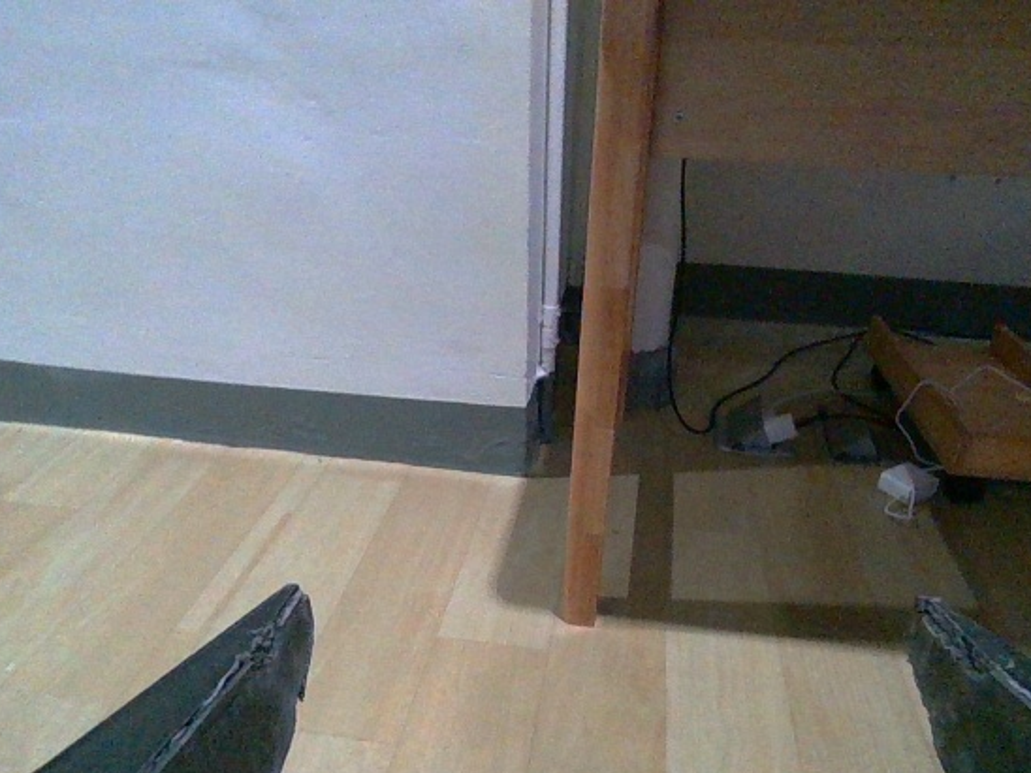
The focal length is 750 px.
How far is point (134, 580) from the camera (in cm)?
87.8
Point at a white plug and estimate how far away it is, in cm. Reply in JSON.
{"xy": [909, 482], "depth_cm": 103.1}
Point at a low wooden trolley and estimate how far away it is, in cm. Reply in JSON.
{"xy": [1013, 424], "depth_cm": 102.9}
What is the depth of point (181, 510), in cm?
98.7
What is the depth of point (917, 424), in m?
1.125
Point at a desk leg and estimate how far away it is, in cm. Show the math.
Location: (599, 377)
Edge pixels: (581, 310), (632, 314)
Size in the image = √((632 − 581)² + (314 − 310)²) = 51 px
Real size ≈ 4.5 cm
Distance = focal length × real size ÷ size in the image = 750 × 4.5 ÷ 51 = 66.2 cm
